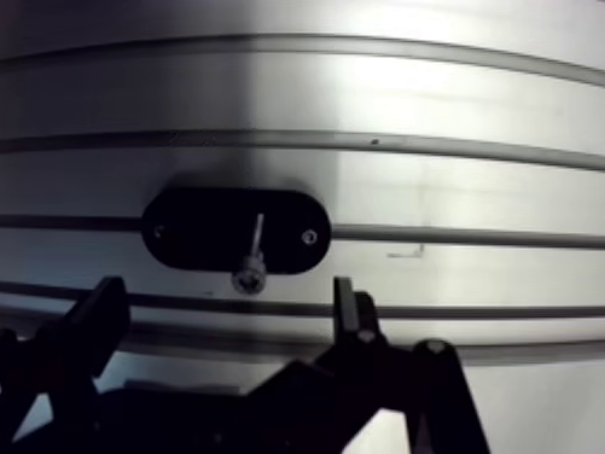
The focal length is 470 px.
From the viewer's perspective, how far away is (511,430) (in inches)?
11.21

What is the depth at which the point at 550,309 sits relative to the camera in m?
0.26

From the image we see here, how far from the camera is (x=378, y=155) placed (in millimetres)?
236

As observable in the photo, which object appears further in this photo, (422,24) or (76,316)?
(422,24)

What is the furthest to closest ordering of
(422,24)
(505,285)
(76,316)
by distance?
(505,285)
(422,24)
(76,316)

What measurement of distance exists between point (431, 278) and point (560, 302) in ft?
0.30

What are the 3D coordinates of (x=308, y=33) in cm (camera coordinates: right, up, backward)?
(0.3, 9.6, -21.6)

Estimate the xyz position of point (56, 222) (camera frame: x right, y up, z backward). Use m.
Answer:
(-0.154, 0.003, -0.260)

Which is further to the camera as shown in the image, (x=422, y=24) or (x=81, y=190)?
(x=81, y=190)

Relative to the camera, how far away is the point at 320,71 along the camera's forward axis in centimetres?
22.2

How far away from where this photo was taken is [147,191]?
0.25 m

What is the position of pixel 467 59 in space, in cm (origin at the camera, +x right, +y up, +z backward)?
(8.6, 8.8, -22.0)

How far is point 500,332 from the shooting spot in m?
0.27

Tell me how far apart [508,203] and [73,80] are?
25.4cm

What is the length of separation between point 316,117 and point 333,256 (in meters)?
0.08

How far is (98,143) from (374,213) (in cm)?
16.1

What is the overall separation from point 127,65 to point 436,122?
16.6cm

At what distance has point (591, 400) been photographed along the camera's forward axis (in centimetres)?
27.4

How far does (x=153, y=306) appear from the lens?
0.28 m

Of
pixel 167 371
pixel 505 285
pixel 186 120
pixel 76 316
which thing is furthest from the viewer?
pixel 167 371

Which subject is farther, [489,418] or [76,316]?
[489,418]

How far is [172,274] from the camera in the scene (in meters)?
0.27

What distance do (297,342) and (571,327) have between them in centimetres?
18.4
